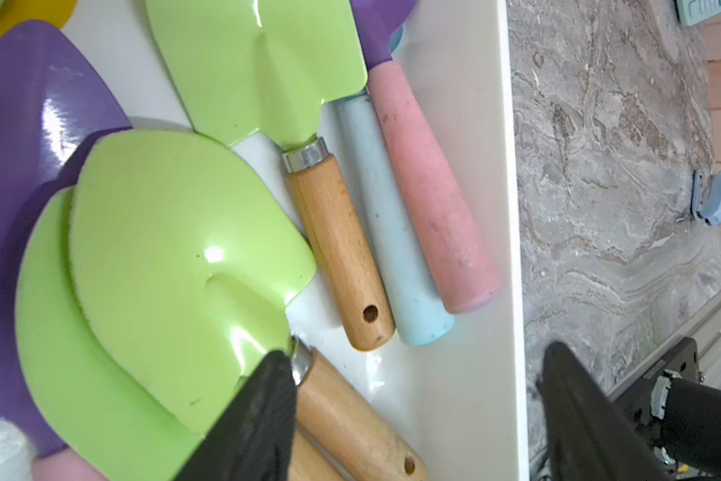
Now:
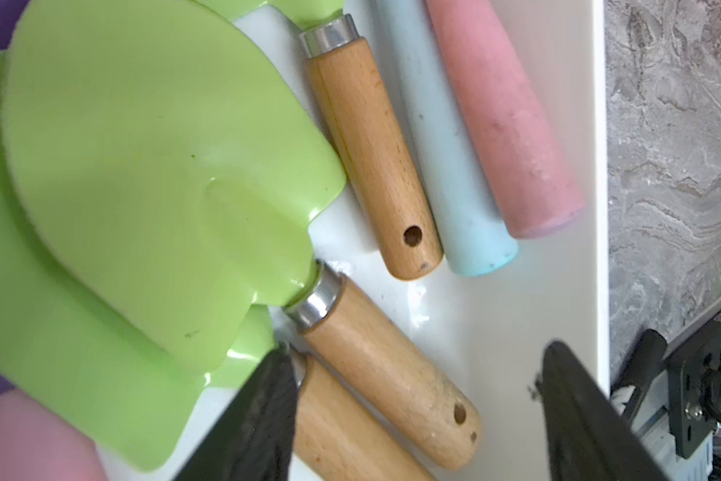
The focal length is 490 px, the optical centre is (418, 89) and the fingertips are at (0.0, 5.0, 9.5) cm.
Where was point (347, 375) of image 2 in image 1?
[316, 435]
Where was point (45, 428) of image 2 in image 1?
[85, 480]
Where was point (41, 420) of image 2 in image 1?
[83, 474]
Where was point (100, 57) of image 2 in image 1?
[137, 186]
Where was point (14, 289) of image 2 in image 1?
[71, 368]
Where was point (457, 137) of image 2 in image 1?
[406, 232]
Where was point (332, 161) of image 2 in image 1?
[306, 255]
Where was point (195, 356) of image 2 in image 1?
[196, 421]
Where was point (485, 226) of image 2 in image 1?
[427, 304]
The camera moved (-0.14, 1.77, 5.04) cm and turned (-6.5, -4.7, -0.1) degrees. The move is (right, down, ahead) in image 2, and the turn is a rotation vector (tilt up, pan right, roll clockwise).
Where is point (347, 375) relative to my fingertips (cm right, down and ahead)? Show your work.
Same point in image 1: (316, 435)
Lens distortion: small, but non-square pixels can throw off triangulation
Estimated depth ≈ 15.9 cm
Right of the camera ≈ -2.3 cm
Down from the camera ≈ 8.7 cm
Offset = (right, down, depth) − fingertips = (-2.3, 8.7, 15.9) − (0.0, 5.0, 9.5) = (-2.3, 3.7, 6.4) cm
Between the fingers? no
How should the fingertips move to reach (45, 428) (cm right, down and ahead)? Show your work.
Same point in image 1: (85, 480)
Lens distortion: small
Without the rotation = (85, 480) rotated by (6.5, 4.7, 0.1) degrees = (162, 380)
Shift in x = 162 − 45 = 117 px
Pixels from centre = 162 − 418 = -256 px
Depth = (focal length × move right − pixels from centre × move ahead) / shift = (490 × (-0.14) − (-256) × 5.04) / 117 = (-68.6 − (-1290.24)) / 117 = 1221.64 / 117 = 10.4 cm
Right of the camera ≈ -8.0 cm
Down from the camera ≈ 6.7 cm
Offset = (right, down, depth) − fingertips = (-8.0, 6.7, 10.4) − (0.0, 5.0, 9.5) = (-8.0, 1.7, 0.9) cm
Between the fingers? no
